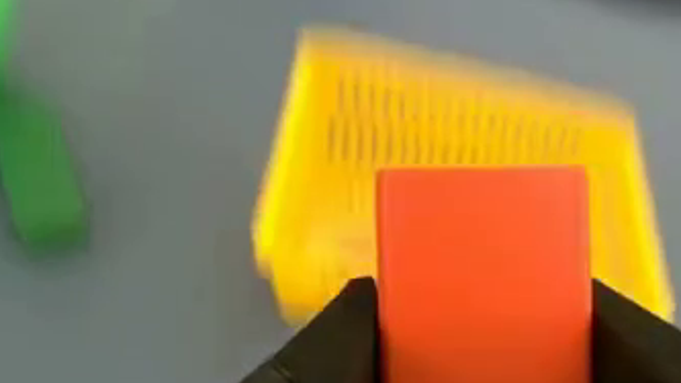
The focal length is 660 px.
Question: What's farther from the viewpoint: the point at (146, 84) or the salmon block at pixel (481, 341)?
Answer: The point at (146, 84) is further.

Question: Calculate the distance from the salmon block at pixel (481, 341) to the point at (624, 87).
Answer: Looks like 35.7 cm.

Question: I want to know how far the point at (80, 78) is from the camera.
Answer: About 32.3 cm.

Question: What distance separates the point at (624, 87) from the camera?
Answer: 39.6 cm from the camera.

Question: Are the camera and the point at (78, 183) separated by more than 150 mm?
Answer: Yes.

